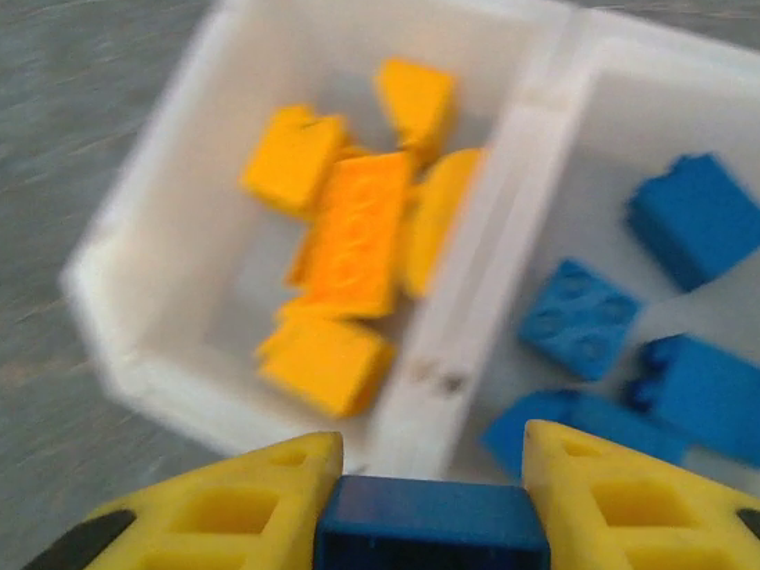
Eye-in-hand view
[request] How much jaw opening does the blue lego at pixel (691,217) require? Roughly is fine.
[reply] ~4 cm
